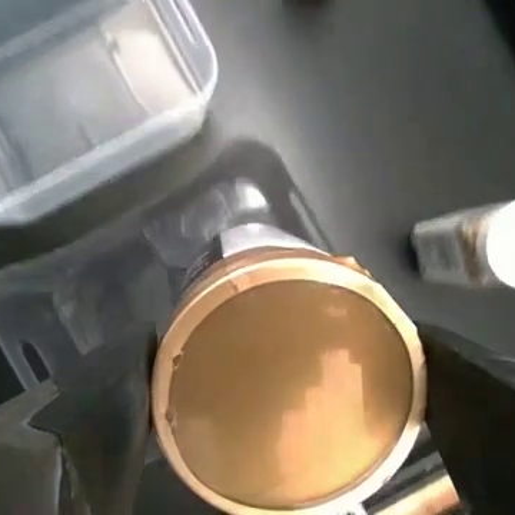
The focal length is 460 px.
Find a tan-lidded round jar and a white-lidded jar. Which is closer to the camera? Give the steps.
Tan-lidded round jar: pixel (286, 379), depth ≈ 9.3 cm
White-lidded jar: pixel (494, 243), depth ≈ 24.6 cm
Compare the depths: 9.3 < 24.6
Answer: tan-lidded round jar
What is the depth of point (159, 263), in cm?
34.5
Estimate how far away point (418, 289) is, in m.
0.347
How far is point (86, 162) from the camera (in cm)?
26.8
